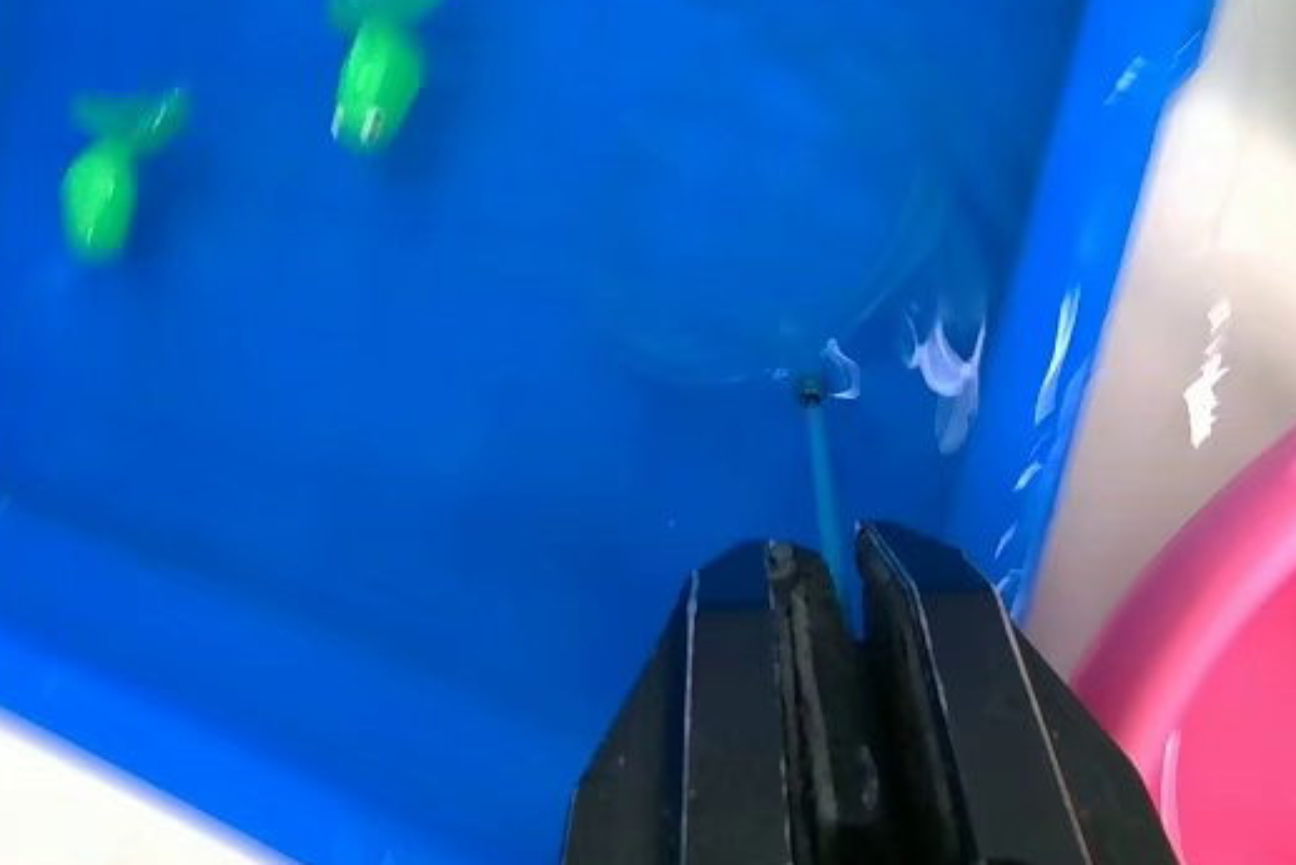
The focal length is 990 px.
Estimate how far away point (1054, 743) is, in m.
0.06
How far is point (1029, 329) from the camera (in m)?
0.11
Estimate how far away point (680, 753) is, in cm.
6.3
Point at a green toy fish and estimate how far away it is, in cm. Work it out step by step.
Location: (131, 129)
Edge pixels: (108, 256), (132, 100)
Size in the image = √((132 - 108)² + (256 - 100)²) = 158 px
Actual size ≈ 3.5 cm
Distance = focal length × actual size / size in the image = 990 × 3.5 / 158 = 21.9 cm
